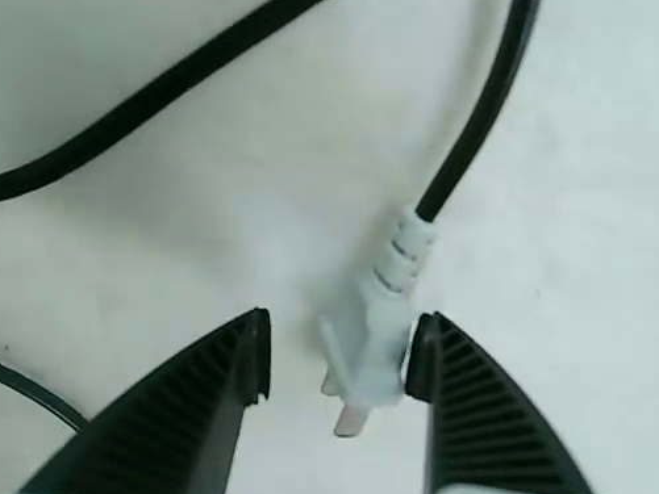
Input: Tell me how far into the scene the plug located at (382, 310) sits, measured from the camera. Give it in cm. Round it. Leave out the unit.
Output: 13
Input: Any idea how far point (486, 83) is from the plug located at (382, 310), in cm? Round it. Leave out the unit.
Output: 5
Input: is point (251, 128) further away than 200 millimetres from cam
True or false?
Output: false
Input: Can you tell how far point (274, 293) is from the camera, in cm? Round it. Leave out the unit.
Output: 14
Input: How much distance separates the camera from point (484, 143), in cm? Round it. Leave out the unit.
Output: 12
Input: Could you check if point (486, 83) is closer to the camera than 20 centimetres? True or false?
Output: true
